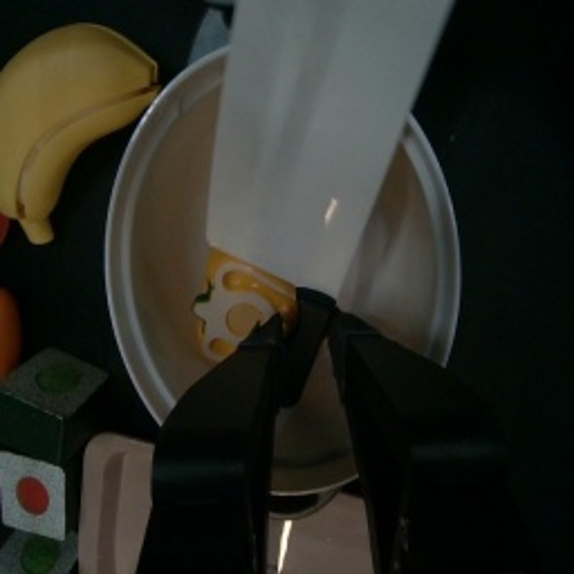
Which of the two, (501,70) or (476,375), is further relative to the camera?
(476,375)

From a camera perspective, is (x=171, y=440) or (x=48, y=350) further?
(x=48, y=350)

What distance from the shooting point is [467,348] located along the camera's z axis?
16.8 centimetres

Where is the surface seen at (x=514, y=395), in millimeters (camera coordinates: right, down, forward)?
(111, 39, 171)

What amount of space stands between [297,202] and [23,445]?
0.525 feet

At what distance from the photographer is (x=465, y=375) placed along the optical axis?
0.561 feet

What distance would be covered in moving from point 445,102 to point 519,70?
2.9cm

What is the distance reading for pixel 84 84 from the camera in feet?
0.451

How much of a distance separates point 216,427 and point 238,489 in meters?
0.011

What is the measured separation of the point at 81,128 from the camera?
143 millimetres

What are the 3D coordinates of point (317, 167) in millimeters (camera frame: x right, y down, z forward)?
(9, -28, 106)

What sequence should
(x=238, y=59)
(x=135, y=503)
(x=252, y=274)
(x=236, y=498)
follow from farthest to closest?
(x=135, y=503)
(x=252, y=274)
(x=238, y=59)
(x=236, y=498)

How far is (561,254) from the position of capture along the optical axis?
6.05 inches

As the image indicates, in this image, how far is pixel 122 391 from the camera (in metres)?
0.196

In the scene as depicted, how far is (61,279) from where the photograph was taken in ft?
0.606

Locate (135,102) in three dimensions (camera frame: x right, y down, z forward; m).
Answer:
(-0.062, -0.058, 0.144)

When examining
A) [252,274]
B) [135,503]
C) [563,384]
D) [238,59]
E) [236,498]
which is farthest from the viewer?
[135,503]

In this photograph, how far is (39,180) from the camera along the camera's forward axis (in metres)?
0.151

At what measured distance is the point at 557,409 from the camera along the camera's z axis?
17.0 centimetres

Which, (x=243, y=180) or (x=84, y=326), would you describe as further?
(x=84, y=326)

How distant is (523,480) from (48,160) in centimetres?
25.3

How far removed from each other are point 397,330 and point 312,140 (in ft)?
0.195

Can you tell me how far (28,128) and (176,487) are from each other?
0.438ft
